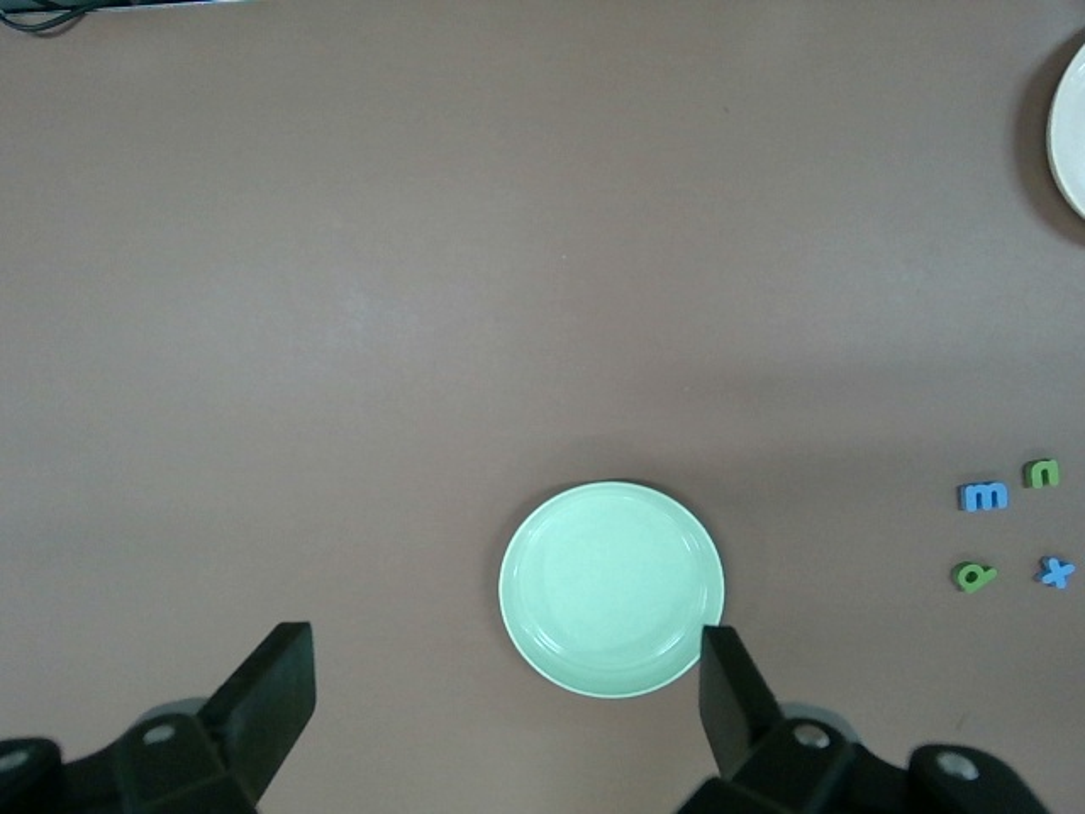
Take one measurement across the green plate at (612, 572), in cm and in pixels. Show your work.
True size ≈ 20.0 cm
Edges: (562, 686), (659, 491)
Apparent size = √((659 − 562)² + (686 − 491)²) = 218 px
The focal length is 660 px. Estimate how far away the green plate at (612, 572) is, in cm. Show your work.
Distance from the camera = focal length × true size / apparent size = 660 × 20.0 / 218 = 60.6 cm
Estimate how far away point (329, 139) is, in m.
0.577
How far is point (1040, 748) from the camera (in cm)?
61.6
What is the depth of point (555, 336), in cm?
59.0
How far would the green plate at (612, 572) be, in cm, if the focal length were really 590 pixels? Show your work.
Distance from the camera = focal length × true size / apparent size = 590 × 20.0 / 218 = 54.1 cm
